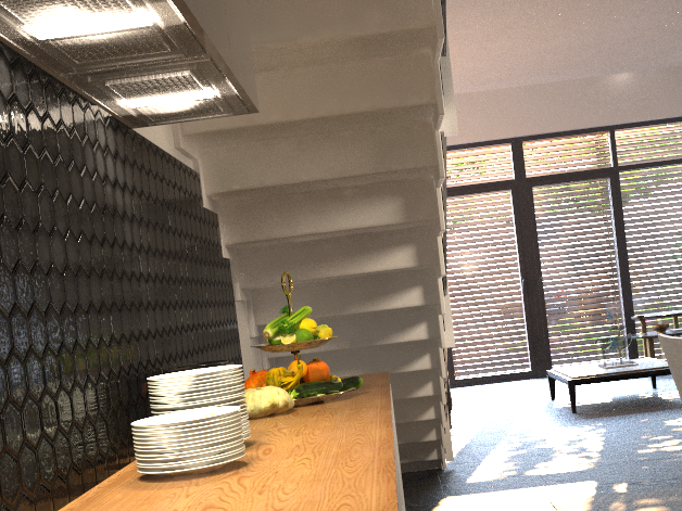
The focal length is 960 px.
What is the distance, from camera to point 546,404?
29.6 feet

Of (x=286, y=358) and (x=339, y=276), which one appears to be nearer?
(x=339, y=276)

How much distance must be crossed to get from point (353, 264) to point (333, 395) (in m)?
1.22

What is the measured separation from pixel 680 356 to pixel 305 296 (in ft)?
5.52

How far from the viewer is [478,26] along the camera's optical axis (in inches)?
335

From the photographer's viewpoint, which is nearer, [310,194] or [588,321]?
[310,194]

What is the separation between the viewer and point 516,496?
5260mm

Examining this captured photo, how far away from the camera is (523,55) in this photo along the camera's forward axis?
9792 mm

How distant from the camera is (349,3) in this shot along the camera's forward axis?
297 cm

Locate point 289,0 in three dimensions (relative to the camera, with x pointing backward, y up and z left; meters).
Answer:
(-2.98, 0.76, 0.15)

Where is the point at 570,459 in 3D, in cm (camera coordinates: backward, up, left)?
(-614, -132, -149)

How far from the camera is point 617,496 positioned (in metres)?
4.94

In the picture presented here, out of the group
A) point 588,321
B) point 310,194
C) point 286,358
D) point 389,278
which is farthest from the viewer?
point 588,321

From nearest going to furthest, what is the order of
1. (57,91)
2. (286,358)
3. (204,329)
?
(57,91), (204,329), (286,358)

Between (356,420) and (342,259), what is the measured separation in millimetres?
1738

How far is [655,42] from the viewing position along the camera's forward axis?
9.91m

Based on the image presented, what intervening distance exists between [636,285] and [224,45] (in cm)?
1032

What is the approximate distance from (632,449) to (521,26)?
4.12 meters

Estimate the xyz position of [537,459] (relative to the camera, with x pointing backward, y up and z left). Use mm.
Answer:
(-6284, -1354, -1303)

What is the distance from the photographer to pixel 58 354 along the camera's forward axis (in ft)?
5.82

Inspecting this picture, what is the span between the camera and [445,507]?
5201mm

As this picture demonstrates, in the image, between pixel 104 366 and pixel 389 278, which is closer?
pixel 104 366

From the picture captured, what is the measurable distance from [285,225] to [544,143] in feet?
27.6
